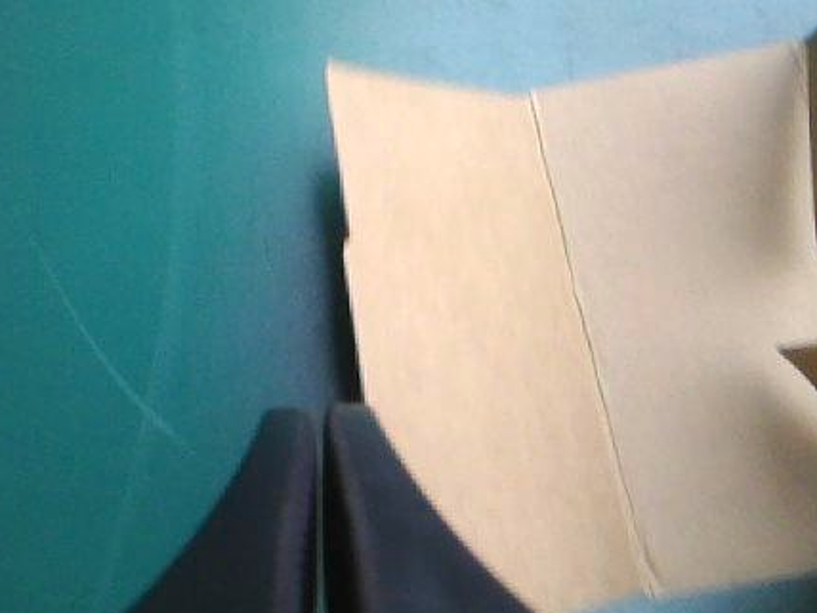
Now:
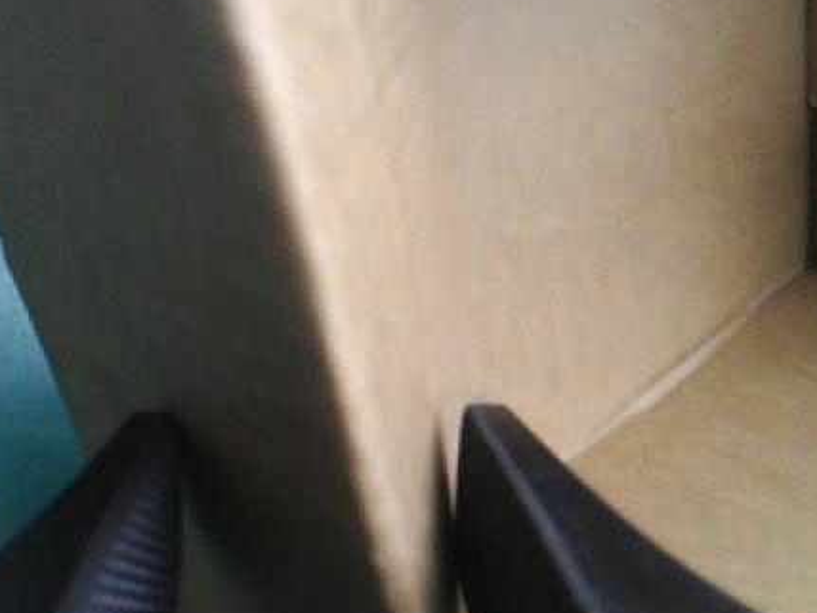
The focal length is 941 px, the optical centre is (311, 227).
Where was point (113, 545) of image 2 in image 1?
on the gripper
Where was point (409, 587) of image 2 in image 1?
moved
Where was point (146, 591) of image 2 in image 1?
on the gripper
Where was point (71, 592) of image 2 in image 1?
on the gripper
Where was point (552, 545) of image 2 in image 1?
on the gripper
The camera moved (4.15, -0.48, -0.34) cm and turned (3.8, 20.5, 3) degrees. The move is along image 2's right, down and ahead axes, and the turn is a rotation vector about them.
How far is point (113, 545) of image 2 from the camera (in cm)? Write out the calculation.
Same point in image 1: it moves with the camera, so can't triangulate
Depth ~ 8.6 cm
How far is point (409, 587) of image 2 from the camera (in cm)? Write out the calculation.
Same point in image 1: it moved, so can't triangulate
Depth ~ 10.5 cm
